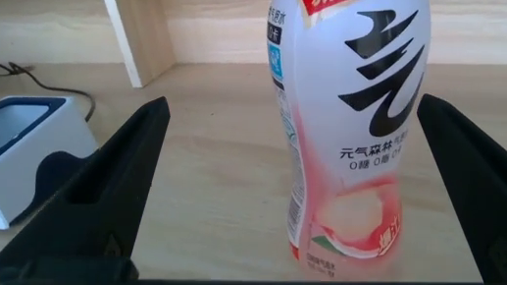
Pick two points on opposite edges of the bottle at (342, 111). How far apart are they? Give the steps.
True size ≈ 5.2 cm
Edge pixels: (280, 111), (411, 111)
Size in the image = 411 − 280 = 131 px
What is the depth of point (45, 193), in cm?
26.6
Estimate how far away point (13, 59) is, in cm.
64.4
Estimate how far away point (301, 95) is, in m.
0.119
